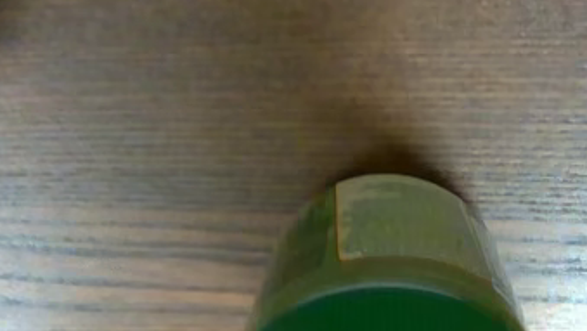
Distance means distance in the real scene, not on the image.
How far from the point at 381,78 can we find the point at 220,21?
4.5cm

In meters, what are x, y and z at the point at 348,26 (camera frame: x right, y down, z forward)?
(0.015, -0.036, 0.147)

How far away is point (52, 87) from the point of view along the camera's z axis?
164 mm

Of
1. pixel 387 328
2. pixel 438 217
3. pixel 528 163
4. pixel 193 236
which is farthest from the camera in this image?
pixel 193 236

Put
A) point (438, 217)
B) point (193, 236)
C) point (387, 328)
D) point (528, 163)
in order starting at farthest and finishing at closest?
point (193, 236)
point (528, 163)
point (438, 217)
point (387, 328)

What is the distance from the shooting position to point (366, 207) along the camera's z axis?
131 mm

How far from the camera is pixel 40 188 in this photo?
176 mm

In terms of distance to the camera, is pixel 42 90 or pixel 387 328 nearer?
pixel 387 328

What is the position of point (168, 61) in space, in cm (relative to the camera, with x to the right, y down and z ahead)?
(-3.3, -2.8, 15.7)

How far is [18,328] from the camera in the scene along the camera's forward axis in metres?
0.196

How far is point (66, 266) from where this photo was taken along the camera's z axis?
18.5cm

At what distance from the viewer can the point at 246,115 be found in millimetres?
159

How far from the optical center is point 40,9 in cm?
15.7

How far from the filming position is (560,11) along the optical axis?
0.451 ft

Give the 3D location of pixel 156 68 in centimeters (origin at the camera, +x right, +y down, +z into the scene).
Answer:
(-3.6, -2.6, 15.8)

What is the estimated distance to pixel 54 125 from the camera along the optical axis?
0.168m

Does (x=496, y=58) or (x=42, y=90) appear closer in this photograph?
(x=496, y=58)

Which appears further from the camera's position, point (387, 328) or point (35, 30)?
point (35, 30)

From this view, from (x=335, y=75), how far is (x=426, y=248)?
59 millimetres

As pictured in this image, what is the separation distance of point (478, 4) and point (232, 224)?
0.093m

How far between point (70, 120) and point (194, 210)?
43mm

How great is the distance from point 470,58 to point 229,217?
0.271 ft
